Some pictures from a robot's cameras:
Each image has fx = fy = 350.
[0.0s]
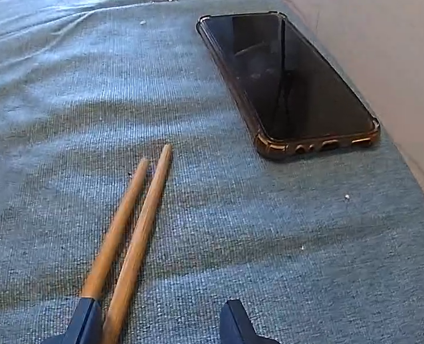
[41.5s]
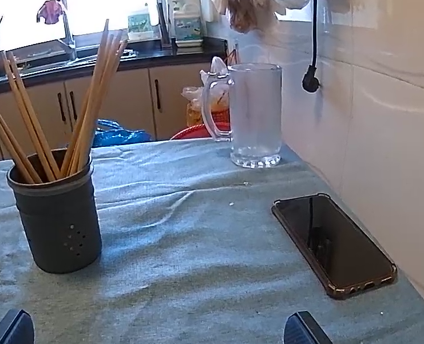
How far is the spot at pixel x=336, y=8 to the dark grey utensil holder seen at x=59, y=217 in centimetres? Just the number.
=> 60.1
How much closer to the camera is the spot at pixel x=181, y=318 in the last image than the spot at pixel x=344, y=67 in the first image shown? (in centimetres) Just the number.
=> 20.7
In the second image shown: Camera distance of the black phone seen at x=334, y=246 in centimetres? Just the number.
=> 33.9
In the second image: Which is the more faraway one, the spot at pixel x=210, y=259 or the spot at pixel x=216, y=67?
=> spot at pixel x=216, y=67
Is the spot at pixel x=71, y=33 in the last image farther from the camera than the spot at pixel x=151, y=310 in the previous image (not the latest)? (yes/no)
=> Yes.
